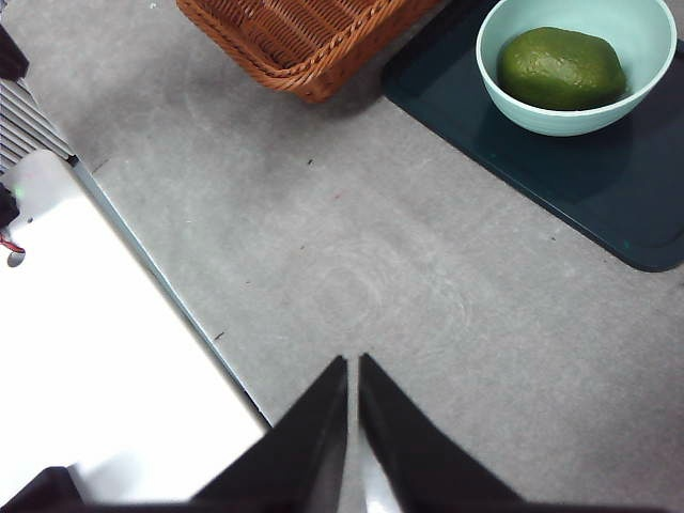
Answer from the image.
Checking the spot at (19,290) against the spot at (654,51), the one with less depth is the spot at (654,51).
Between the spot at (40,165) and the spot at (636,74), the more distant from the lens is the spot at (40,165).
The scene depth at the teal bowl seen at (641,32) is 32.0 centimeters.
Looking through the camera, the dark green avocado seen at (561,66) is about 31.6 centimeters away.
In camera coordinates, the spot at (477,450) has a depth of 29.2 centimeters.
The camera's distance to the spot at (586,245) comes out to 32.2 centimeters.
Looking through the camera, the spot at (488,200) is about 35.1 centimeters away.
